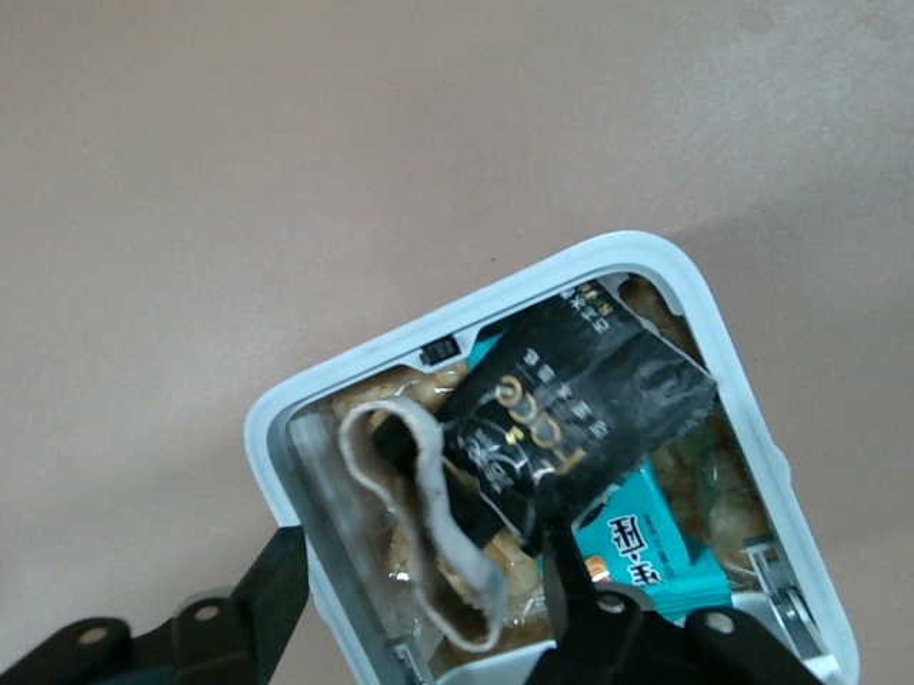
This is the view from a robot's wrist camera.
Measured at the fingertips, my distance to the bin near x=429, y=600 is 0.8 in.
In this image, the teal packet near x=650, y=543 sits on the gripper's right.
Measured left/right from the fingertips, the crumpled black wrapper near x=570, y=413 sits 1.6 in right.
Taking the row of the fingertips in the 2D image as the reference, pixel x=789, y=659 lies below it.
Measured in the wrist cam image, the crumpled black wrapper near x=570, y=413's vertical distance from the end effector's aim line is 1.7 in up.
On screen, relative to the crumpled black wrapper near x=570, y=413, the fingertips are lower.
